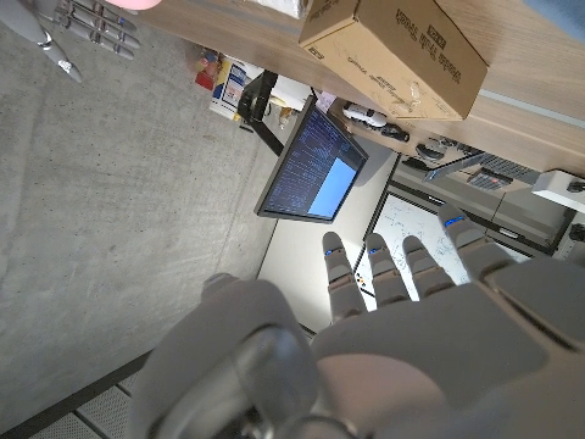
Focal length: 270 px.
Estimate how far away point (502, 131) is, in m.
0.505
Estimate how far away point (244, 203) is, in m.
2.020
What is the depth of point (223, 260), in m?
2.071
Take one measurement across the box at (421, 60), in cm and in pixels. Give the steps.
Physical span ~ 21.2 cm
Edges: (319, 60), (483, 60)
Apparent span = 483 - 319 = 164 px
